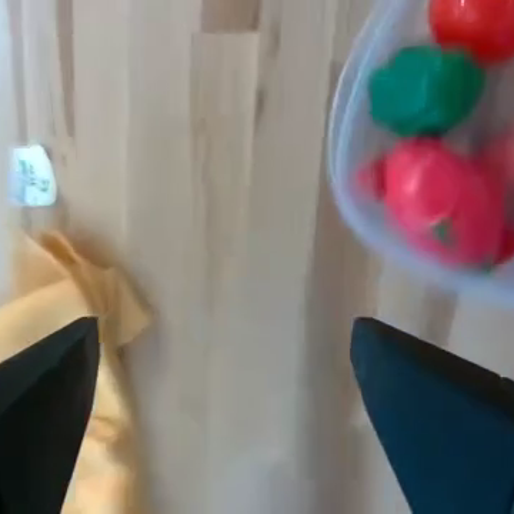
* **the red toy fruit @ <441, 197> max extent:** 7.7 centimetres
* **the red tomato @ <493, 27> depth (from camera):** 19.6 centimetres
* **distance camera to the red toy fruit @ <441, 197>:** 21.3 centimetres
* **spatial distance the red toy fruit @ <441, 197> to the red tomato @ <493, 27>:** 7.4 centimetres
